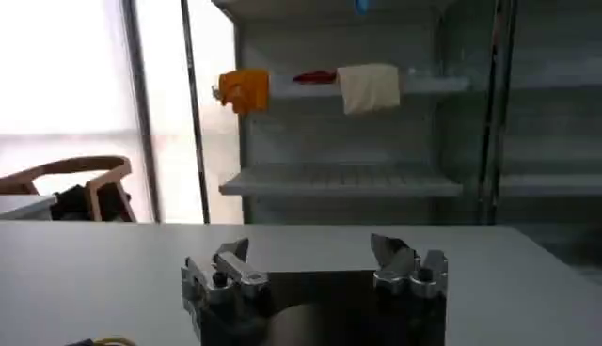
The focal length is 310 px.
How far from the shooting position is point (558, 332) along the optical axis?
0.33 metres

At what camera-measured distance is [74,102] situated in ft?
6.39

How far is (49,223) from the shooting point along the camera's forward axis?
28.02 inches

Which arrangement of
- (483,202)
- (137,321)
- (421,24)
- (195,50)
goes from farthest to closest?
(195,50), (421,24), (483,202), (137,321)

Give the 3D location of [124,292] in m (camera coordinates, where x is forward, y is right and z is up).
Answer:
(0.429, -0.250, -0.158)

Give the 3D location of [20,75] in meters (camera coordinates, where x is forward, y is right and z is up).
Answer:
(1.964, -1.810, 0.657)

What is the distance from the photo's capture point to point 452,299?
388 millimetres

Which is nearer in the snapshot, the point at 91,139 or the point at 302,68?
the point at 302,68

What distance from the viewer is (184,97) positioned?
1804 mm

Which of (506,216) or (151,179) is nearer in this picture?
(506,216)

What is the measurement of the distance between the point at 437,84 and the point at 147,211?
184.5 cm

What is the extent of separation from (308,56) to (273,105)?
0.929 ft

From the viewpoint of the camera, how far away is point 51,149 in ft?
6.76

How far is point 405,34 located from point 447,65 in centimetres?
24.0

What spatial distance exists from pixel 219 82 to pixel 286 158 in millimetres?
537

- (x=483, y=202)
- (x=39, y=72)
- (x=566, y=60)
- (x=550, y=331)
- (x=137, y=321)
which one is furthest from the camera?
(x=39, y=72)

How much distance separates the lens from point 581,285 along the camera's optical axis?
40.6cm

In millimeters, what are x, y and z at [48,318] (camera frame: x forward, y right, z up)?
(380, -316, -171)

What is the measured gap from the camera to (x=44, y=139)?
204.8cm

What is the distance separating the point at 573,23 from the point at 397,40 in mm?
624

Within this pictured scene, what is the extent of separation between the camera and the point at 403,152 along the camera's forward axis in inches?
58.22

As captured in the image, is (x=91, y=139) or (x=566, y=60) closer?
(x=566, y=60)

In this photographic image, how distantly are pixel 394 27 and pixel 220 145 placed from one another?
1102 mm
